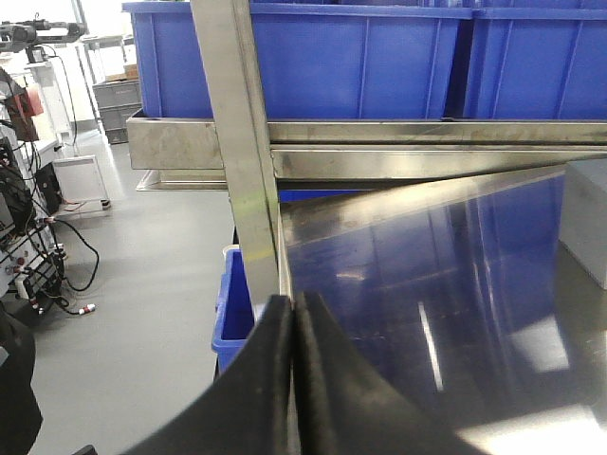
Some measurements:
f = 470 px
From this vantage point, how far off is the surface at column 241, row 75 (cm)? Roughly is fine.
It's 54 cm away.
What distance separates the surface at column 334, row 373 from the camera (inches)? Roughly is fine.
Around 3 in.
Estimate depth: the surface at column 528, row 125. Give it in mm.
About 643 mm from the camera.
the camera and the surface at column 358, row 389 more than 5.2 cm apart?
Yes.
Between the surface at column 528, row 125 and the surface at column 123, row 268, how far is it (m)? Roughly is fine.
approx 2.01 m
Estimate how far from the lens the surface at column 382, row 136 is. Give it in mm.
The camera is 654 mm from the surface at column 382, row 136.
